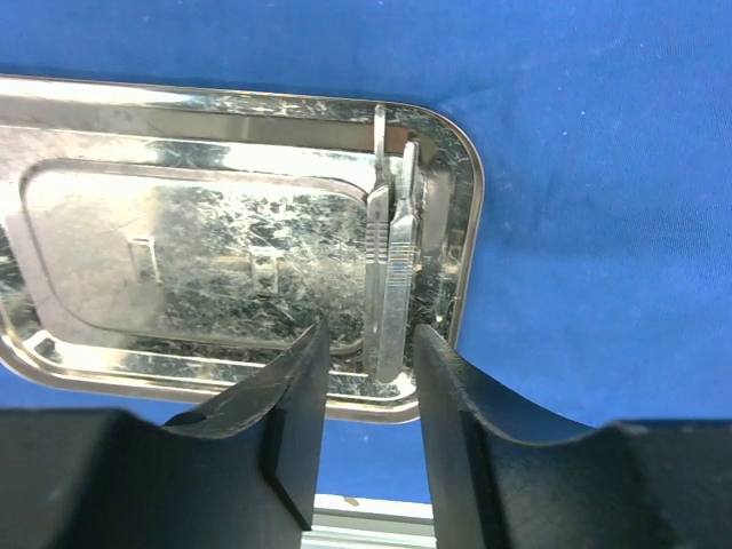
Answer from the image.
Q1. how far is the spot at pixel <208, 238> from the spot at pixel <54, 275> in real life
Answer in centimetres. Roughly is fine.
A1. around 9 centimetres

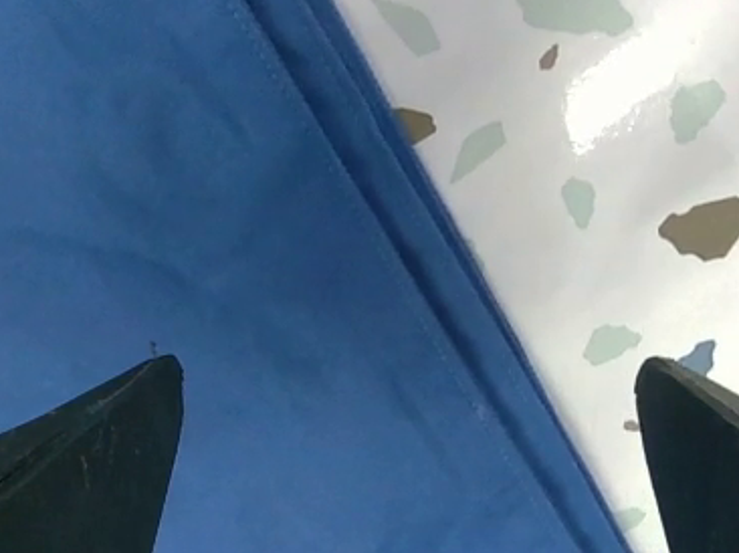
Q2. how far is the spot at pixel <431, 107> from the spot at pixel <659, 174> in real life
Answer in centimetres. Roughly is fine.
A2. around 5 centimetres

